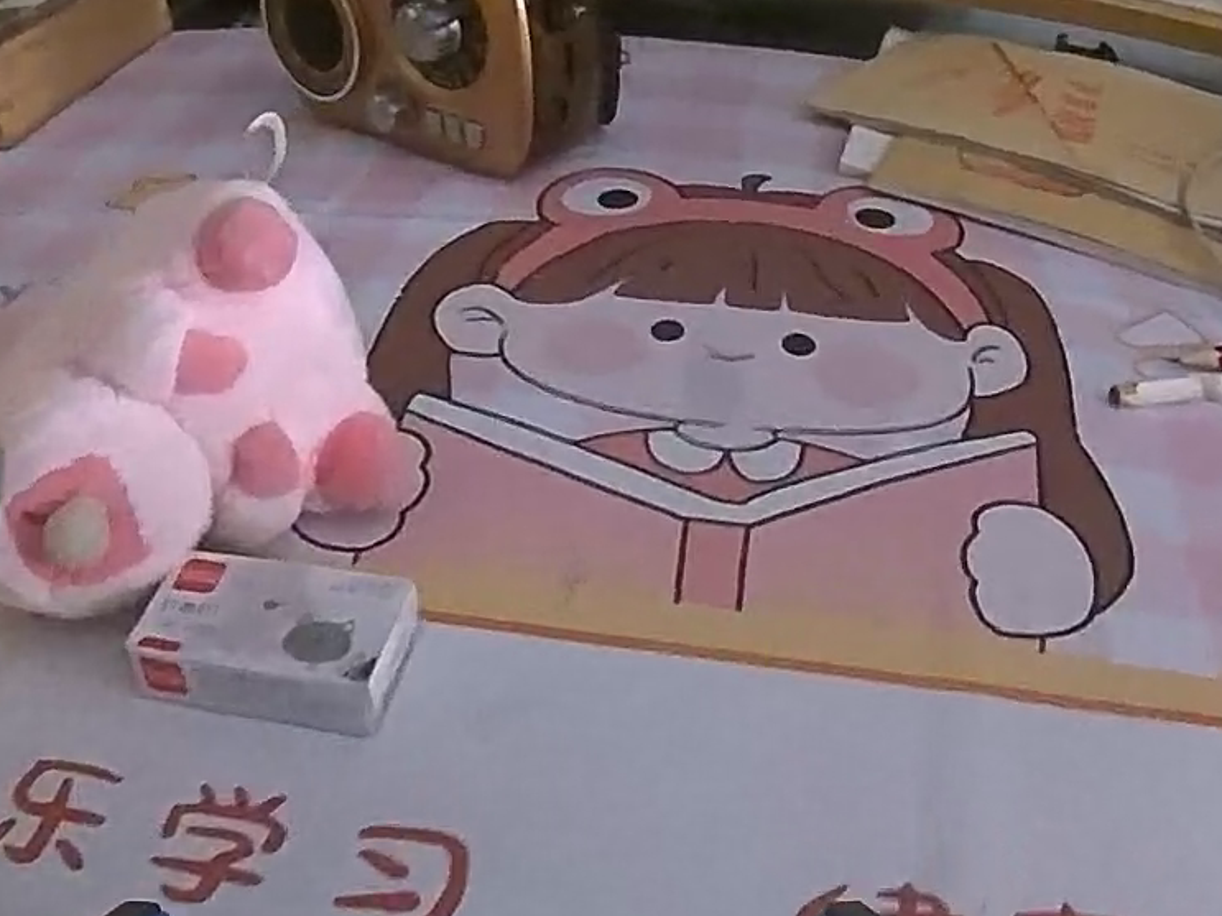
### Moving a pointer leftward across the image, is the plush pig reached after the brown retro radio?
yes

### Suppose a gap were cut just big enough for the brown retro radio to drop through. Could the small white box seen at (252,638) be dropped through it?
yes

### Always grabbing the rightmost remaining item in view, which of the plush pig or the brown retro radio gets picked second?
the plush pig

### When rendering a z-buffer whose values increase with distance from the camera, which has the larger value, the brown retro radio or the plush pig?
the brown retro radio

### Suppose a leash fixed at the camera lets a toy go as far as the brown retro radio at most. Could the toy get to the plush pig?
yes

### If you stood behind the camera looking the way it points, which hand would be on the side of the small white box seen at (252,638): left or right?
left

